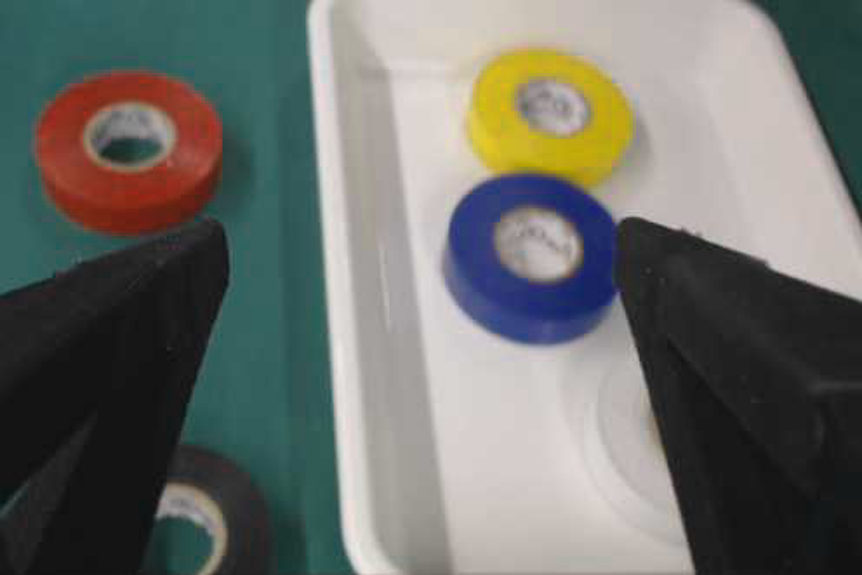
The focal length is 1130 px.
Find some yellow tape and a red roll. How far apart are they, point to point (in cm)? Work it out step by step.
Yellow tape: pixel (546, 115), depth: about 51.2 cm
Red roll: pixel (129, 138), depth: about 46.7 cm
Offset across the image: about 17.7 cm
Depth offset = 51.2 - 46.7 = 4.5 cm
Straight-line distance = sqrt(offset across the image^2 + depth offset^2) = sqrt(17.7^2 + 4.5^2) = 18.3 cm
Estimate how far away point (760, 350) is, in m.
0.100
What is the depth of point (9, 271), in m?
0.420
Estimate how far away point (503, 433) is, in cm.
41.3
